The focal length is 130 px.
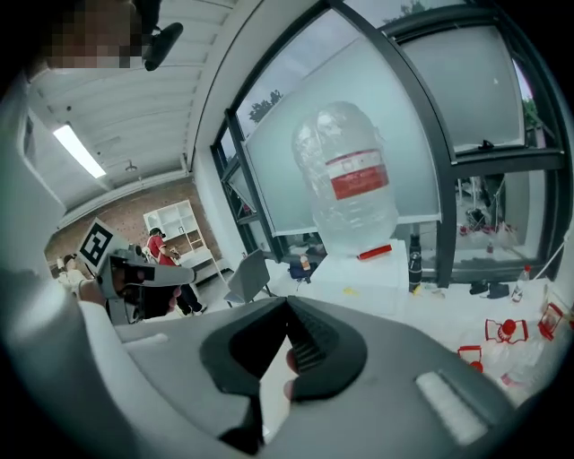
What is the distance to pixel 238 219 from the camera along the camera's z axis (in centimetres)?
239.5

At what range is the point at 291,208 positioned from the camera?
4.570 ft

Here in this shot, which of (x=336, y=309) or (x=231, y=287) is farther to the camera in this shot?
(x=231, y=287)

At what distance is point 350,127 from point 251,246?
99.77 inches

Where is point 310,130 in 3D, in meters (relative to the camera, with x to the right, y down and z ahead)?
(0.064, -0.263, 0.310)

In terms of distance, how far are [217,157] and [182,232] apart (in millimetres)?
1773

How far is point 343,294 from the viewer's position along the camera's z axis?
36.9 centimetres

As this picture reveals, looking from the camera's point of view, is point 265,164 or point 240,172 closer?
point 265,164

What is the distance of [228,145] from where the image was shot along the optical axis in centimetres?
191.3

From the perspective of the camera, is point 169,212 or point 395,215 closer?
point 395,215

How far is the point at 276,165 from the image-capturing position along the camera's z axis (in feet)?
4.25

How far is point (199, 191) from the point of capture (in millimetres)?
2730

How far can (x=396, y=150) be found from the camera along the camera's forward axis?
58.1cm

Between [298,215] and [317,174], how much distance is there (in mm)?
1018

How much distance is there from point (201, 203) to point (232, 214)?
123.8cm

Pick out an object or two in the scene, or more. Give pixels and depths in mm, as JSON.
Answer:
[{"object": "dispenser", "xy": [363, 269], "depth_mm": 356}]

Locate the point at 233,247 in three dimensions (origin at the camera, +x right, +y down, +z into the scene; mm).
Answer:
(-969, 336, 2375)

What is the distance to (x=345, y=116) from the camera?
0.26m
